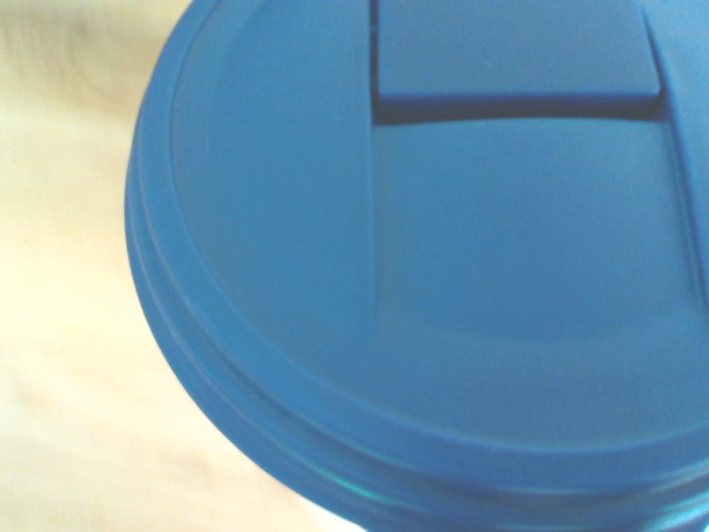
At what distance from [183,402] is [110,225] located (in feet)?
0.318

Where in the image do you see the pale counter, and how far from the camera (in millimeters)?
(65,333), 334 millimeters

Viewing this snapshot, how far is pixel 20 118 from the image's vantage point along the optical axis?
34.3cm

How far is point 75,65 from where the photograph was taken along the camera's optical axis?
1.146ft

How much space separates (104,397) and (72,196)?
102 millimetres

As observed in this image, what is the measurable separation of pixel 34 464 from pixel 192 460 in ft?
0.245

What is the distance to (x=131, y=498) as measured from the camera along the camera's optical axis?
330 millimetres

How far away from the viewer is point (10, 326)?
333 mm

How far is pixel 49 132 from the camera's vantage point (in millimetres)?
344

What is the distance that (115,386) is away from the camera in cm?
33.4

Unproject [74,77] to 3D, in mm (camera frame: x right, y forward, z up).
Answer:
(-145, 349, 94)

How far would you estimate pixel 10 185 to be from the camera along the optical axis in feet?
1.114

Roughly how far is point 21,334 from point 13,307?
0.014 m

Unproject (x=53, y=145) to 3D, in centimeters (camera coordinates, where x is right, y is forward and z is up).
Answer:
(-15.3, 34.4, 5.8)

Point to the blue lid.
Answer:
(444, 278)

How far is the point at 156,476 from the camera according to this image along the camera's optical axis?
1.090 feet
